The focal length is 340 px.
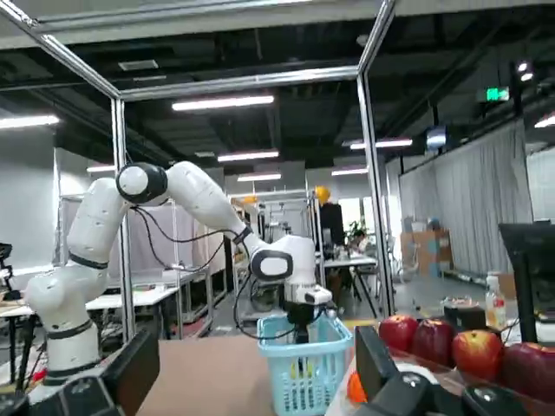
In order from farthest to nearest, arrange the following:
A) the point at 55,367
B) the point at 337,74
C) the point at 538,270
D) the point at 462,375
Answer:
the point at 337,74, the point at 538,270, the point at 55,367, the point at 462,375

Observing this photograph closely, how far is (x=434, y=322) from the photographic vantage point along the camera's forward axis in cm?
57.5

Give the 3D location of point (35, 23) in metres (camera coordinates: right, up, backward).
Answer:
(-0.739, 0.566, -1.018)

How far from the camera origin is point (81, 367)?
0.80 meters

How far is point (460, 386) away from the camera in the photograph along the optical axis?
1.668 ft

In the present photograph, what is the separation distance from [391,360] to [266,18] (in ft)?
9.49

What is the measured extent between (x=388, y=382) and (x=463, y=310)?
128.8 cm

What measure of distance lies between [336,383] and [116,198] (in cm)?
69.8

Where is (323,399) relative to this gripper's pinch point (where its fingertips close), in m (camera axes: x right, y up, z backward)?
(0.112, -0.391, -0.626)

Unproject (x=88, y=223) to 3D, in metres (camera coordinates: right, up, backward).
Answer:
(-0.472, -0.034, -0.826)

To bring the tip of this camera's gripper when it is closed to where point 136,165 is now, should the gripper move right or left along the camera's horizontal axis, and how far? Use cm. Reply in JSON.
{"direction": "left", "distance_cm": 33.9}

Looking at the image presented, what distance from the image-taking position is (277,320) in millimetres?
1020

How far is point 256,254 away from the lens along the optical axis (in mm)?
853

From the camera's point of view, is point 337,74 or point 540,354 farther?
point 337,74

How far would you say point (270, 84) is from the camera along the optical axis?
154.8 centimetres

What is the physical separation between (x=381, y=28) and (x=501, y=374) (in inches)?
44.85

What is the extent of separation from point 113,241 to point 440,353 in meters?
0.78

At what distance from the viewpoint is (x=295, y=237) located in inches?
36.82

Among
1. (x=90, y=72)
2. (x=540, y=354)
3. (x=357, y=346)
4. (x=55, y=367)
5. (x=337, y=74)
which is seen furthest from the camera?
(x=337, y=74)

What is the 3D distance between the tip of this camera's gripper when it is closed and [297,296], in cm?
78.1

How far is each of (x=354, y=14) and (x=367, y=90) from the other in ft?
5.04

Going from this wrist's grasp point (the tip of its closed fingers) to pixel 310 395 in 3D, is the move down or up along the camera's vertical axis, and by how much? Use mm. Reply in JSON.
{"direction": "down", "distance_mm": 382}

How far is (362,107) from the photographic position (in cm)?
146.5

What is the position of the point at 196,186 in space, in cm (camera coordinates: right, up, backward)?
(-20.5, 5.7, -83.8)

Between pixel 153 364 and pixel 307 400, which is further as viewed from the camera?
pixel 307 400

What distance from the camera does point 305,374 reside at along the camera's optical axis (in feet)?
2.56

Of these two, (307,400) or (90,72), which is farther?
(90,72)
